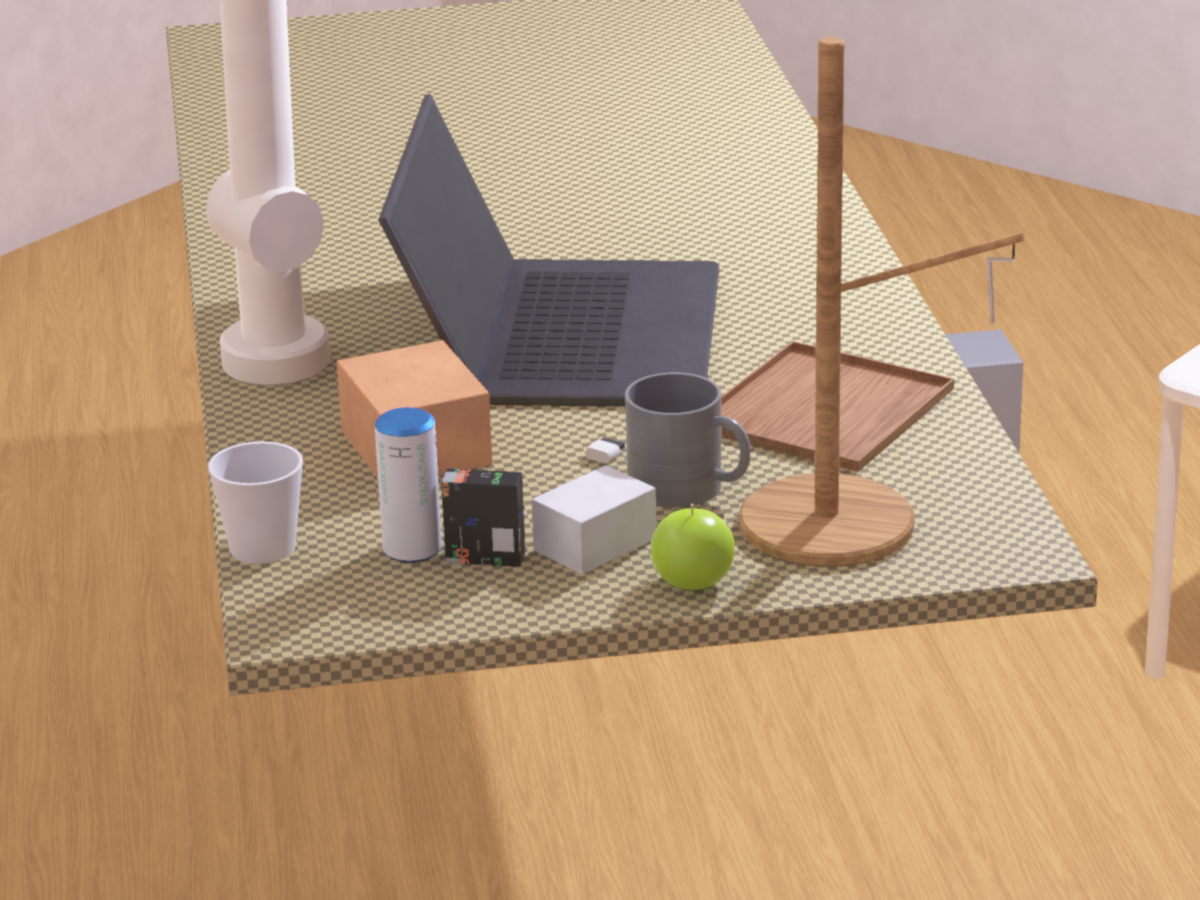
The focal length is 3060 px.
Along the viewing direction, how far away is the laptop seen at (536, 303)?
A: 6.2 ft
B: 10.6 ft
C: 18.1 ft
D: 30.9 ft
B
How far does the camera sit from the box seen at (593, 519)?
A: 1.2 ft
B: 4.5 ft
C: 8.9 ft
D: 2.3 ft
C
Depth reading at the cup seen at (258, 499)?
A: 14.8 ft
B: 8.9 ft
B
